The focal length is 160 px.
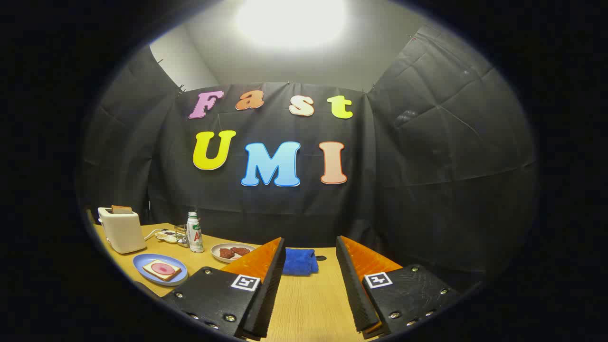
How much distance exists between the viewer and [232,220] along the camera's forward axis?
791 mm

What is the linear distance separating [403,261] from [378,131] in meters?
0.915

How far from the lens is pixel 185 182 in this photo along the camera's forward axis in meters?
0.780

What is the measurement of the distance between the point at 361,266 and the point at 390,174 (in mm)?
835

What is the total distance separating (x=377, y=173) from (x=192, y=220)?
1.043 m

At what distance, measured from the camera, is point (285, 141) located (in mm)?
924

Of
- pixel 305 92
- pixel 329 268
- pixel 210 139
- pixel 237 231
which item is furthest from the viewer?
pixel 305 92

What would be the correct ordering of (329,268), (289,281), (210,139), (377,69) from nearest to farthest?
(289,281), (329,268), (210,139), (377,69)

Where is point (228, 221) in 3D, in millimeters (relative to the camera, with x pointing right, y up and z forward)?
(-467, -294, 787)

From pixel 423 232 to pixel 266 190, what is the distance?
841mm

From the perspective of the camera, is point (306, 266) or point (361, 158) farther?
point (361, 158)

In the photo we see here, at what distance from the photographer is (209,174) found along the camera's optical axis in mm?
829

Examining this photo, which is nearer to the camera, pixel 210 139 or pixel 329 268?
pixel 329 268

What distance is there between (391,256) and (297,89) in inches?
56.85

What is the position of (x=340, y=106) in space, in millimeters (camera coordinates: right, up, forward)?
(237, 601, 1031)

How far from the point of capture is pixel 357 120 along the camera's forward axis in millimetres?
1013

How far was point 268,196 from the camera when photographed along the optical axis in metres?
0.846

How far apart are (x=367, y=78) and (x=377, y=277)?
216.0 cm

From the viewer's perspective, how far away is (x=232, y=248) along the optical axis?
1.820 ft

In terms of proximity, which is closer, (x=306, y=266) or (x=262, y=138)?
(x=306, y=266)

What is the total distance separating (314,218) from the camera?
2.786 ft

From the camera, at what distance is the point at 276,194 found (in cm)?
85.3

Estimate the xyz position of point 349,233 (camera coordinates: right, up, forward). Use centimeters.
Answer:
(24.9, -39.7, 86.7)
